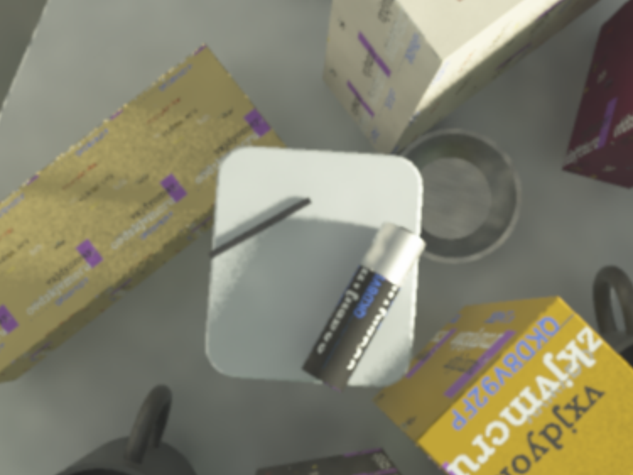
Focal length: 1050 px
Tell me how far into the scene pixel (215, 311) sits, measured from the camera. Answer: It's about 40.8 centimetres away.
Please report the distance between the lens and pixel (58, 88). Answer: Roughly 61.6 centimetres from the viewpoint.
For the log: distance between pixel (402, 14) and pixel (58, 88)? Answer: I get 29.2 centimetres.
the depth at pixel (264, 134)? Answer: That's 54.9 centimetres.
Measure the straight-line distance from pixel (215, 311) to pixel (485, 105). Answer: Estimated: 27.5 centimetres.
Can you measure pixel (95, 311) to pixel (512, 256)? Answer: Somewhere around 24.2 centimetres.
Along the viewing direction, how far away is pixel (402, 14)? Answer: Its depth is about 38.9 centimetres.
